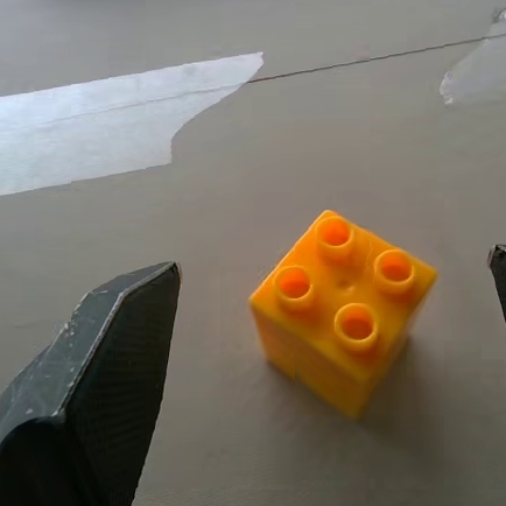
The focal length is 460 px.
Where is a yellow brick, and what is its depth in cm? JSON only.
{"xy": [343, 309], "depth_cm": 9.8}
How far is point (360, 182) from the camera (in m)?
0.164
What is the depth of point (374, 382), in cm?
11.0
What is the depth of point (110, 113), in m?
0.193
